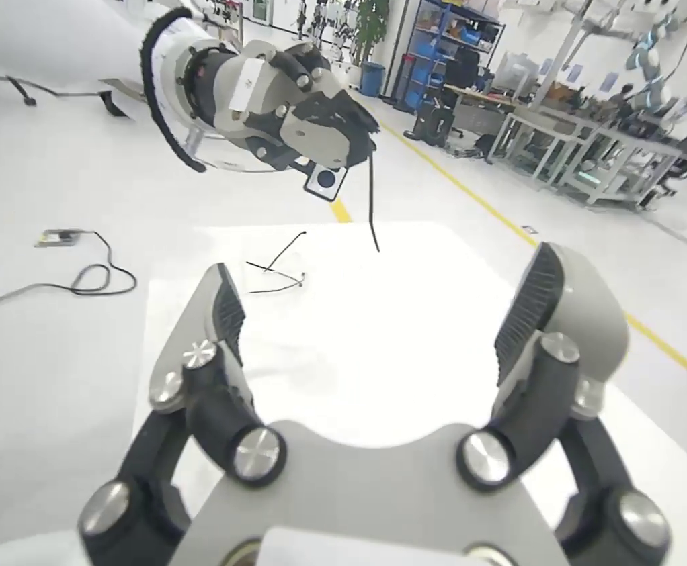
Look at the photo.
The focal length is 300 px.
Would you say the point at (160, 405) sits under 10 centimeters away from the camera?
Yep.
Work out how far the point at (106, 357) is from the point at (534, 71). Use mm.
5101
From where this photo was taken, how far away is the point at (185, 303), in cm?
41.1
